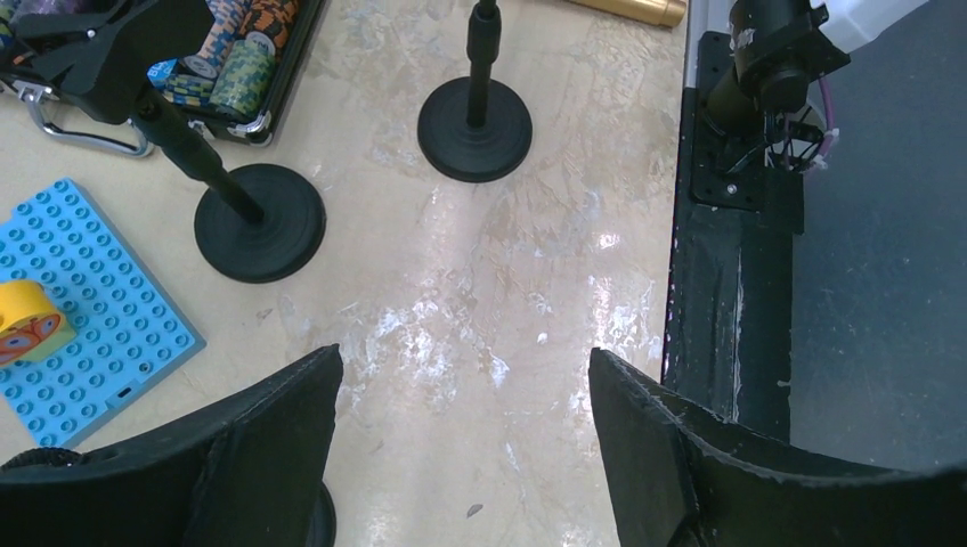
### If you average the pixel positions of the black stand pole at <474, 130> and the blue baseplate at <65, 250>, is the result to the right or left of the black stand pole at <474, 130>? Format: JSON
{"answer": "left"}

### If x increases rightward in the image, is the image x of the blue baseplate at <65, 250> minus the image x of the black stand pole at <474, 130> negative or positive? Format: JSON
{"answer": "negative"}

